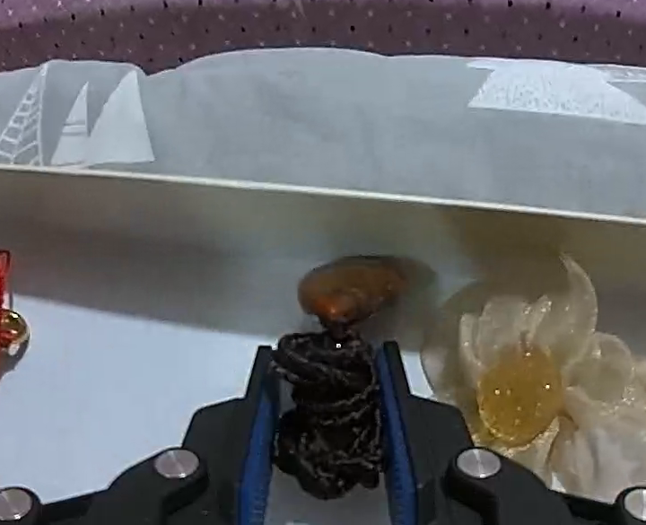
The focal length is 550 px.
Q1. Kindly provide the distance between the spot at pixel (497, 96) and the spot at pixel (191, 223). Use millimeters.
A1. About 107 mm apart.

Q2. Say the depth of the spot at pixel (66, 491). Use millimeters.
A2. Depth: 123 mm.

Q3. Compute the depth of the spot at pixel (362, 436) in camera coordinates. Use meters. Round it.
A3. 0.10 m.

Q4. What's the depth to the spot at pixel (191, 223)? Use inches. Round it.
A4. 5 in or so.

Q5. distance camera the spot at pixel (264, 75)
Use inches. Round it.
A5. 7 in, roughly.

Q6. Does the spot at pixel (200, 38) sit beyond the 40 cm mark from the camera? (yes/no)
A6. yes

